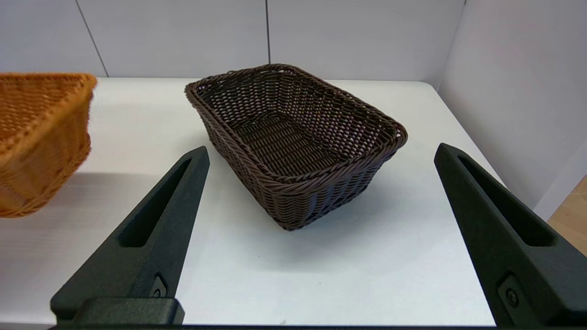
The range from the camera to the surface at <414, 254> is twelve inches.
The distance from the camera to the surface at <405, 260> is twelve inches.
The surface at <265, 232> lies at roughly thirteen inches from the camera.
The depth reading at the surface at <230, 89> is nineteen inches.
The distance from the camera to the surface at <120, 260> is three inches.
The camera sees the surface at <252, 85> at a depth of twenty inches.
